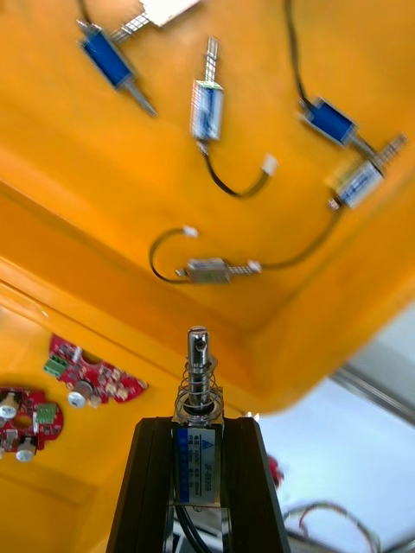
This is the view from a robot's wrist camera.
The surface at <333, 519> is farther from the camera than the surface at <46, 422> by 9.5 cm.
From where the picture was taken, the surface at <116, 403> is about 32.0 cm away.
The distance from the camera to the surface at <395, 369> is 30.5 cm.
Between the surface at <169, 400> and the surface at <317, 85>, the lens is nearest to the surface at <317, 85>.
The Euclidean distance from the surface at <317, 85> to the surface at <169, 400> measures 27.9 cm.
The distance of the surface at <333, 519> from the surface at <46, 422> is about 35.7 cm.
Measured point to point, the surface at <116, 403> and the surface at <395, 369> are 25.9 cm apart.
